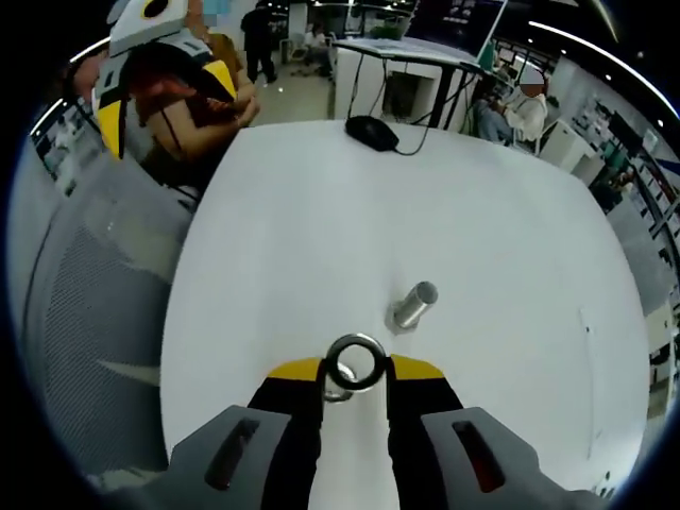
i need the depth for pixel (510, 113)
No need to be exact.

120cm, roughly.

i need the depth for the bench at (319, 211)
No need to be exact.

27cm, roughly.

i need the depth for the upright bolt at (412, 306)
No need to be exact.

15cm, roughly.

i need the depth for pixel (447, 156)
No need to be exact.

36cm, roughly.

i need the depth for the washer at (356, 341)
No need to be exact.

12cm, roughly.

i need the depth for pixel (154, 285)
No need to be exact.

21cm, roughly.

